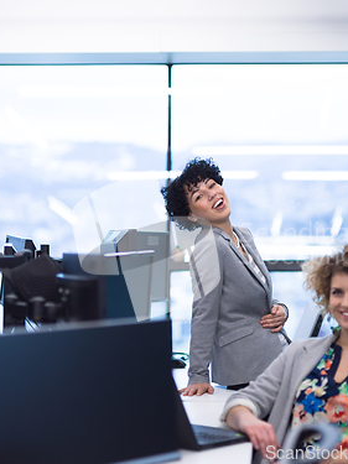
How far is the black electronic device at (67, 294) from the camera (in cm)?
133.4
